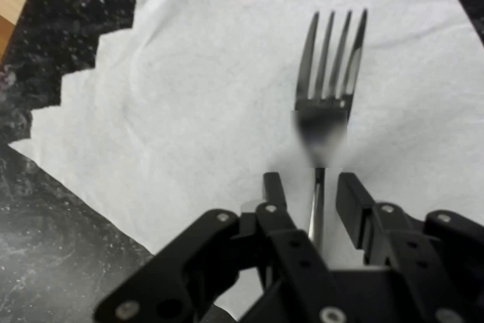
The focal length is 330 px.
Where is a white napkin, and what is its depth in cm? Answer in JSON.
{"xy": [165, 135], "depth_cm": 16.2}
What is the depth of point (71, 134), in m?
0.16
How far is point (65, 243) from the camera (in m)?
0.20
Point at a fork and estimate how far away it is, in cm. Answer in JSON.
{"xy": [322, 115], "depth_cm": 15.4}
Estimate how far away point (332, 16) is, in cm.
13.5
